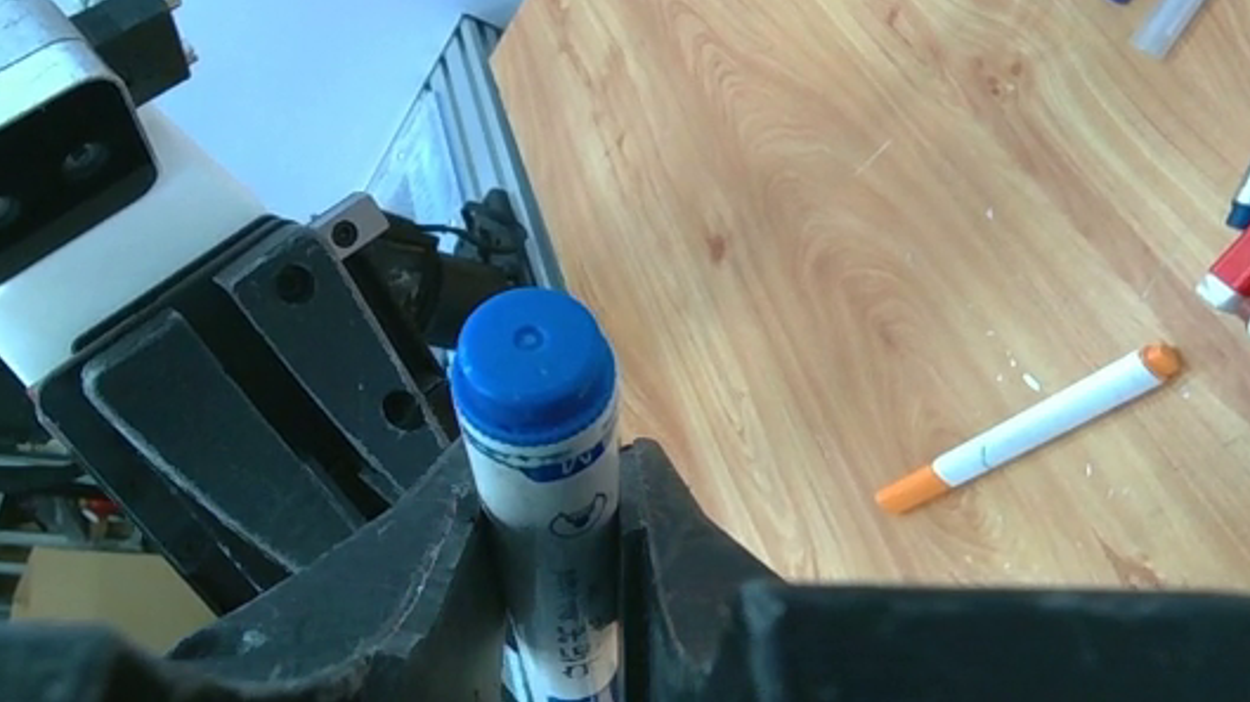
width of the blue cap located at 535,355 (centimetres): 1.5
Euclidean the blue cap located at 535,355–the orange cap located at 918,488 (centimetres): 32.8
